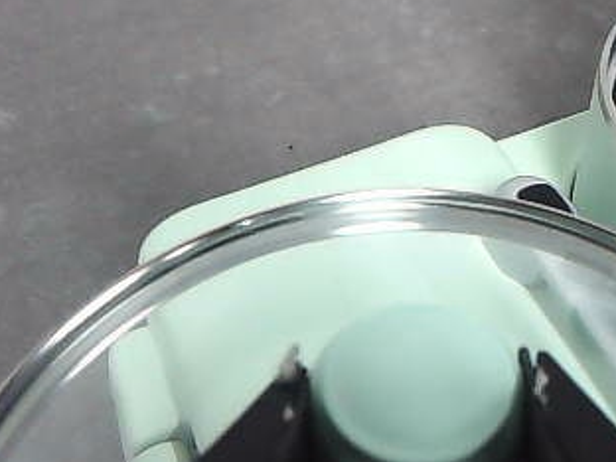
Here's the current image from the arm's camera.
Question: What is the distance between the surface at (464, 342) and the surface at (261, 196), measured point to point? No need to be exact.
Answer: 0.27 m.

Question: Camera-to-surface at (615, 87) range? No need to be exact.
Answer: 0.36 m.

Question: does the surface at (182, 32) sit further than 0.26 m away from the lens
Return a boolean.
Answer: True

